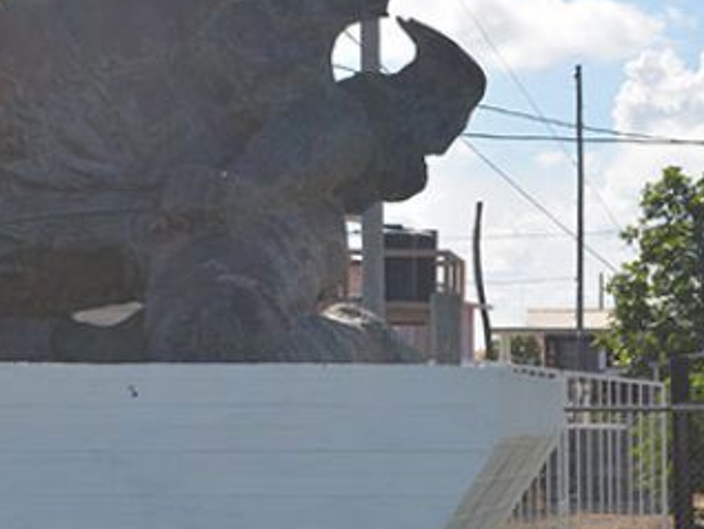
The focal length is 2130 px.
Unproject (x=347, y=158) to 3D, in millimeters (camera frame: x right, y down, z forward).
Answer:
(-16, -357, 7224)

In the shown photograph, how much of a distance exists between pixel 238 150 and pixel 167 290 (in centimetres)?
64

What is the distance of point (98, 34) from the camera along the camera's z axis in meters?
7.22

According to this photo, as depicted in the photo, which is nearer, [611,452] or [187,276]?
[187,276]

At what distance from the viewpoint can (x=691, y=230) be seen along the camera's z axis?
3169cm

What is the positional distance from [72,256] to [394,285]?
32.5 m

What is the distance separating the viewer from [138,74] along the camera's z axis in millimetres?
7246

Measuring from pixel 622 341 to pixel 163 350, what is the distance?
26404 mm

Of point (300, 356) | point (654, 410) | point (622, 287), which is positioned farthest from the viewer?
point (622, 287)

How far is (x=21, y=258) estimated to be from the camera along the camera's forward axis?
7.09 meters

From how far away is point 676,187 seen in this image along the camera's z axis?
32.0 m

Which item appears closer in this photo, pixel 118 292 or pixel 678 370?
pixel 118 292

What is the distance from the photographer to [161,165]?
7164 millimetres

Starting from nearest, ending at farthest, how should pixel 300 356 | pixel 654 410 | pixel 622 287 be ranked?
pixel 300 356 → pixel 654 410 → pixel 622 287

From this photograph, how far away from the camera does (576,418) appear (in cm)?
1617

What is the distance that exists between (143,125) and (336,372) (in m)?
1.54

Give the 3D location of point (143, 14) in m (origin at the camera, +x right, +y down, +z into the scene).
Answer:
(-0.71, -0.86, 7.26)

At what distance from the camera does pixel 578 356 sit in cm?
3748

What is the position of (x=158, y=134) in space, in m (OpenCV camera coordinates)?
(-0.66, -0.44, 7.21)

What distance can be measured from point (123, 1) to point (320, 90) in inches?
29.3

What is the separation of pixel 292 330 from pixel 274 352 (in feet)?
0.47

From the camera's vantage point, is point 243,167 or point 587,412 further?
point 587,412

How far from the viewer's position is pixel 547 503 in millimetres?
16174
